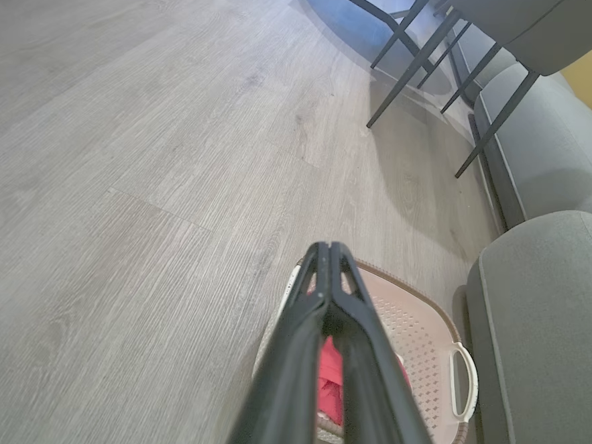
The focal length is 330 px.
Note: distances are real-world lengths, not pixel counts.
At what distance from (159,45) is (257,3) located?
0.573 meters

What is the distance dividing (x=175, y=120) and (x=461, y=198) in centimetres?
89.2

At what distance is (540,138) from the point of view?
1.034 metres

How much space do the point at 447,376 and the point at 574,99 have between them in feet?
4.764

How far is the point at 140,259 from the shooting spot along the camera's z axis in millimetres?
539

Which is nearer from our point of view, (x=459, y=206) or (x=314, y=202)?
(x=314, y=202)

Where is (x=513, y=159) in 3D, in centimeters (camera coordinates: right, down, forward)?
(79.6, -22.8, 109.3)

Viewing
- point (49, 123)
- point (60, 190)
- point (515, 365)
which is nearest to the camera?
point (515, 365)

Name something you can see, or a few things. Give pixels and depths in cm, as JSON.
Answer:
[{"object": "basket", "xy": [418, 321], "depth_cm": 54.2}]

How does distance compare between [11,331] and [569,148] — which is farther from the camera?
[569,148]

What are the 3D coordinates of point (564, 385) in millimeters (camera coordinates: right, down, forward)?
(393, 244, 431)

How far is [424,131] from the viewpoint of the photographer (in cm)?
122.0

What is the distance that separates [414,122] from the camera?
1232 mm

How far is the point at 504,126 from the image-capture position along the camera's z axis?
1.227 m

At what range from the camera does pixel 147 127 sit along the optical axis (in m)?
0.700

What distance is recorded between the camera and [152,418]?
43.0cm

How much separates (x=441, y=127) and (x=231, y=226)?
42.72 inches

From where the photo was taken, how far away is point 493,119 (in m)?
1.338
